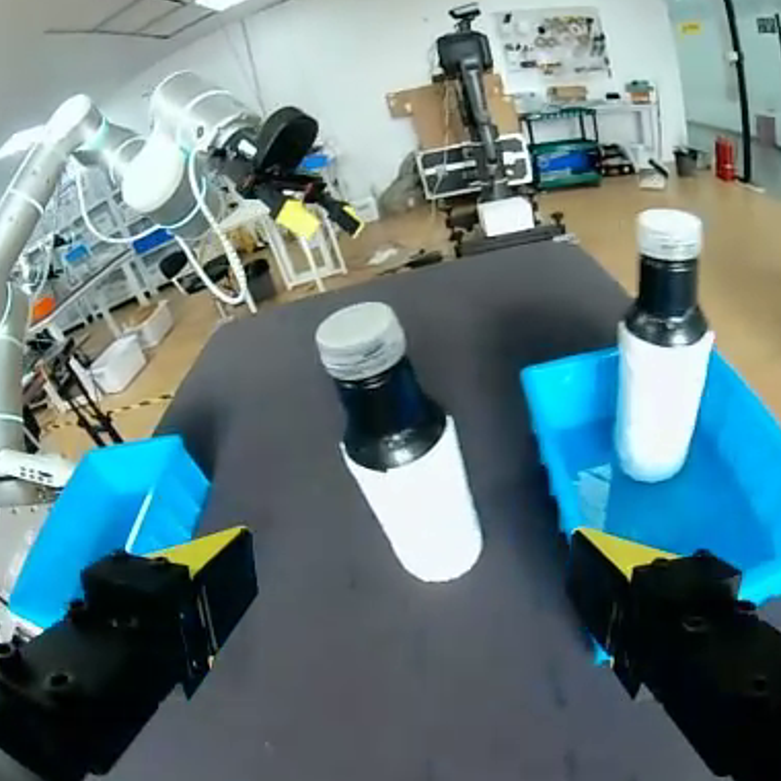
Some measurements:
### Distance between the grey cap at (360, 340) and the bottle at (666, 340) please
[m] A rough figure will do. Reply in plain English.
As the crow flies, the grey cap at (360, 340) to the bottle at (666, 340) is 0.18 meters.

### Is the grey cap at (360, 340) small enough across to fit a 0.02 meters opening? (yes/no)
no

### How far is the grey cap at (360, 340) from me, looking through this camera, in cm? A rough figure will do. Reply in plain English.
The grey cap at (360, 340) lies at roughly 19 centimeters from the camera.

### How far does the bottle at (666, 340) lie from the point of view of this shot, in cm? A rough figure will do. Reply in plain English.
From where the picture was taken, the bottle at (666, 340) is about 23 centimeters away.

